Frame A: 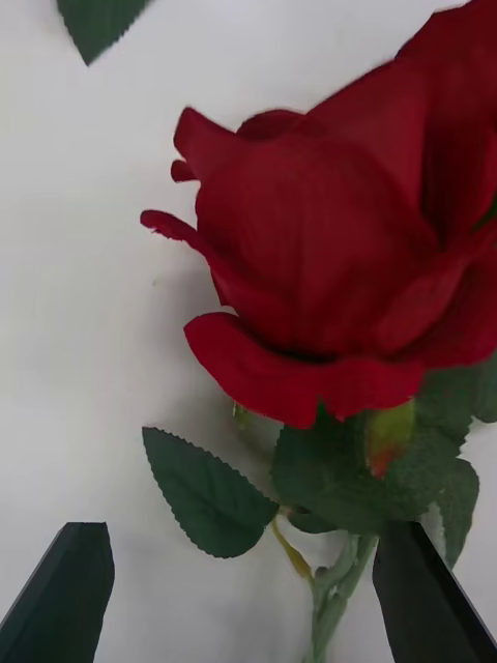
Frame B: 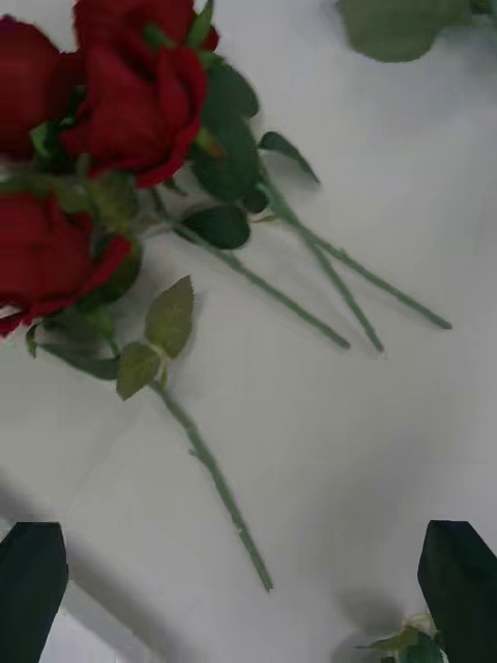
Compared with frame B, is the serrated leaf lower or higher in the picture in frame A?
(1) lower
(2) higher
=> (1) lower
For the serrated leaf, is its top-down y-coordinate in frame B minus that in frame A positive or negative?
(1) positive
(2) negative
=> (2) negative
